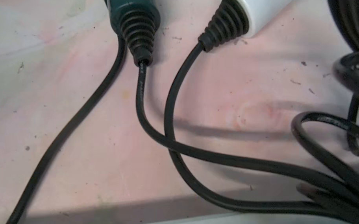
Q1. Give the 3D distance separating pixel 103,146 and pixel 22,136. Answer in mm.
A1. 55 millimeters

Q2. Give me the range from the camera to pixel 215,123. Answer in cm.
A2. 16.3 centimeters

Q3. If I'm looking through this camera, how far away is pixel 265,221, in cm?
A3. 10.6 centimeters

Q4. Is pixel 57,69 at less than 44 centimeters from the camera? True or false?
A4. true

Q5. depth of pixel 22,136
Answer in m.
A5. 0.173 meters

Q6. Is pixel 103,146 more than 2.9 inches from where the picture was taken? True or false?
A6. true

